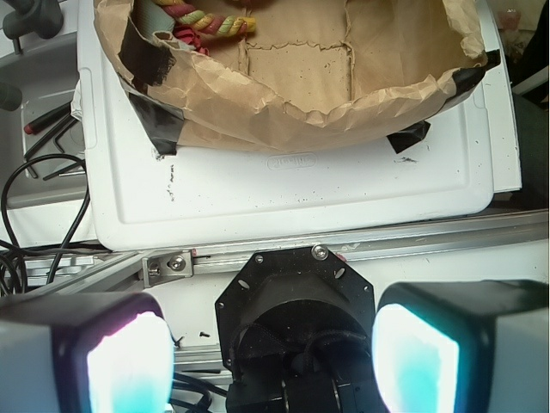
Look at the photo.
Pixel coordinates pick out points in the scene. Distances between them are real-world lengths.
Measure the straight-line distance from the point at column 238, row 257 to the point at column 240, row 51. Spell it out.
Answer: two hundred eight millimetres
